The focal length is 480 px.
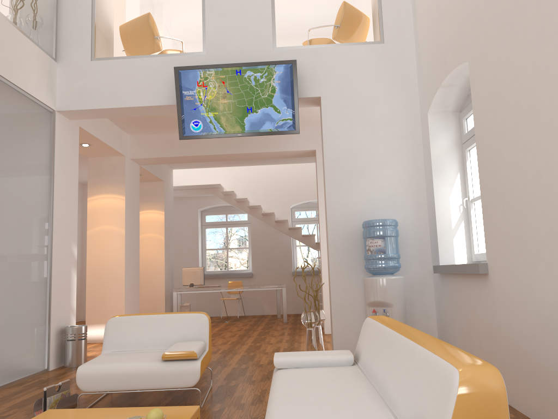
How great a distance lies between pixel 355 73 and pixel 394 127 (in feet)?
2.57

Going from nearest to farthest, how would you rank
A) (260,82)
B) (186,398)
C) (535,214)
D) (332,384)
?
(332,384), (535,214), (186,398), (260,82)

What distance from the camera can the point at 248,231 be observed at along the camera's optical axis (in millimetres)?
12230

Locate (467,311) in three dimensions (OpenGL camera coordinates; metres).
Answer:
(1.64, -0.89, -4.20)

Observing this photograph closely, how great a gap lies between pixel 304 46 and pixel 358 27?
0.68 metres

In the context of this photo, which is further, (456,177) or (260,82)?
(260,82)

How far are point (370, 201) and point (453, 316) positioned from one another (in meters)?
1.51

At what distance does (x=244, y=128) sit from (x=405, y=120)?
6.01ft

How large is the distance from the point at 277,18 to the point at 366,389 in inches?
182

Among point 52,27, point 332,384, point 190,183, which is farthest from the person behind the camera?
point 190,183

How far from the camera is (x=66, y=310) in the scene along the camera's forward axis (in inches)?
228

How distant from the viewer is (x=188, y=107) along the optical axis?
18.1ft

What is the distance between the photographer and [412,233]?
17.6ft

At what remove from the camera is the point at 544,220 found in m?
2.79

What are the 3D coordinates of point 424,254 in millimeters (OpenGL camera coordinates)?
(1603, -494, -5315)

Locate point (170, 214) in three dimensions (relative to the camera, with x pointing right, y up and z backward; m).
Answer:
(-2.37, -0.11, -10.55)

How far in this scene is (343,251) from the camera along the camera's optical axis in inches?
211

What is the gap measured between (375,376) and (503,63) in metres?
2.22

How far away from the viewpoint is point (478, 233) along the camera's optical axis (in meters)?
4.90

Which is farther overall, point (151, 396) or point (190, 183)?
point (190, 183)

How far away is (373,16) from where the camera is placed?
5725 millimetres

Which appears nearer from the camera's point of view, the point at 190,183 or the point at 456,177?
the point at 456,177

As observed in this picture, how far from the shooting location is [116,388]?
11.6ft
